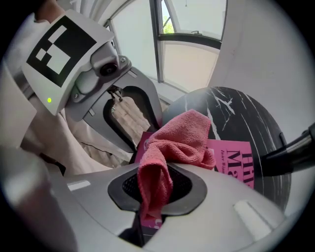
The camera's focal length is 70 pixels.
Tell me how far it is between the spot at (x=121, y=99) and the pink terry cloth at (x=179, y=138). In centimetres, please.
170.5
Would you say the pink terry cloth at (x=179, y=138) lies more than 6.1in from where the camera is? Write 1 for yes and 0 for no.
0
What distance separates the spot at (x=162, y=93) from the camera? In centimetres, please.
127.6
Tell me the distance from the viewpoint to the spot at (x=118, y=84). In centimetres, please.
8.3
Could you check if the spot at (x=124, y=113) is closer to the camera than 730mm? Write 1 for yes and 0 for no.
0
